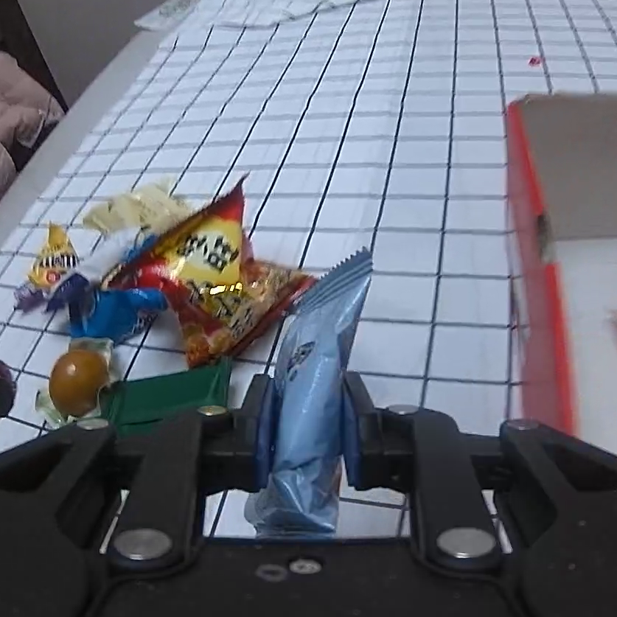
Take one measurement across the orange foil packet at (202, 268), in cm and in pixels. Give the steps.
Real size ≈ 8.3 cm
Edge pixels: (171, 228), (256, 337)
Size in the image = sqrt((256 - 171)^2 + (337 - 228)^2) = 138 px
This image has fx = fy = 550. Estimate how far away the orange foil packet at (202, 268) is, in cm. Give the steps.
Depth = focal length * real size / size in the image = 550 * 8.3 / 138 = 33.1 cm
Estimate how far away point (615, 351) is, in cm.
27.6
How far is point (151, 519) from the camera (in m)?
0.06
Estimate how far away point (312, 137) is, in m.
0.49
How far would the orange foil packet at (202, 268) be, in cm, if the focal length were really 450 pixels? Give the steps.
Depth = focal length * real size / size in the image = 450 * 8.3 / 138 = 27.1 cm
